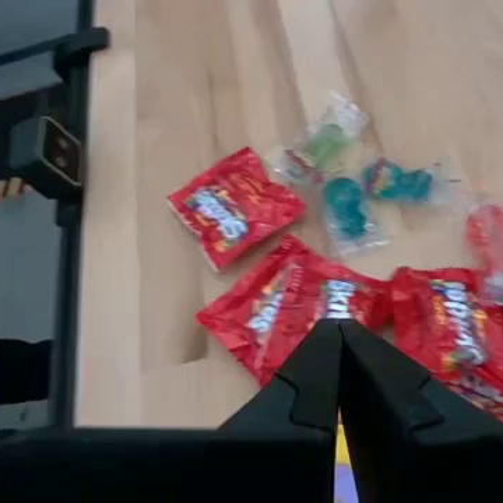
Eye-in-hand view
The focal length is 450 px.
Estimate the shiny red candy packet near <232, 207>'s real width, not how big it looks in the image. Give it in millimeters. 63 mm.
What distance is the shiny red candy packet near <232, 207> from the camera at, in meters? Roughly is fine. 0.31 m.
